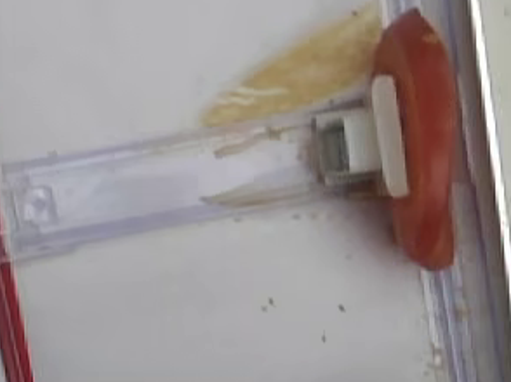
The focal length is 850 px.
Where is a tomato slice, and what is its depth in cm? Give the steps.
Pixel: (411, 52)
Edges: (406, 13), (439, 268)
Size in pixels = sqrt((439 - 406)^2 + (268 - 13)^2) = 257 px
Real size: about 8.8 cm
Distance = focal length * real size / size in pixels = 850 * 8.8 / 257 = 29.1 cm
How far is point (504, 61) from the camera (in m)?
0.315
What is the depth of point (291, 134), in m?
0.321
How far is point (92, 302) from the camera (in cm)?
33.0
